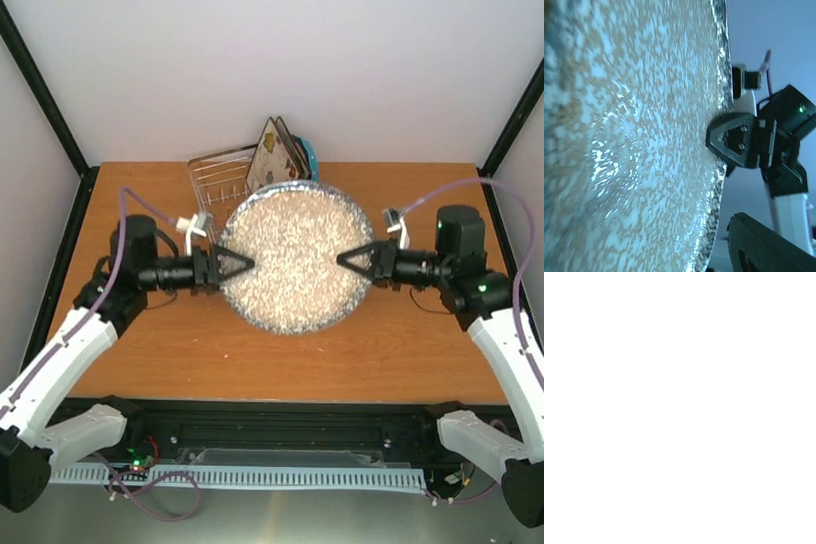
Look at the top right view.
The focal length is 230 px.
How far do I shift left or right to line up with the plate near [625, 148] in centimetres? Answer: To line the gripper up with the plate near [625, 148], it needs to move 1.2 cm left.
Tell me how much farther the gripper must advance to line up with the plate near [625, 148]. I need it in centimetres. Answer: The gripper's remaining advance to be level with the plate near [625, 148] is 2.7 cm.
